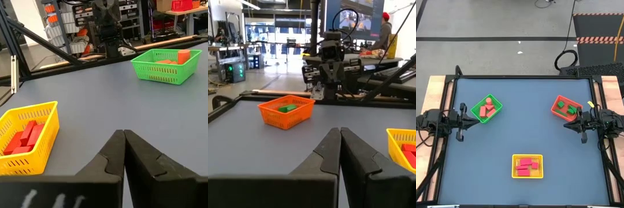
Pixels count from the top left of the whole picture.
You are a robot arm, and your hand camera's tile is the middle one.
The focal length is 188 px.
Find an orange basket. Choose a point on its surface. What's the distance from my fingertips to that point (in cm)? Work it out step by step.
Where the fingertips would meet: at (339, 138), depth ≈ 11.0 cm
Orange basket: at (286, 116), depth ≈ 50.8 cm
Ahead = object depth - fingertip depth = 50.8 - 11.0 = 39.8 cm
Right of the fingertips ≈ -10.4 cm
Down from the fingertips ≈ 0.9 cm
Distance = √(ahead² + right² + down²) = √(39.8² + (-10.4)² + 0.9²) = 41.1 cm
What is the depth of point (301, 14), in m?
4.384
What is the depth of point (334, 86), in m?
0.758
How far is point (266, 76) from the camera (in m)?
4.595
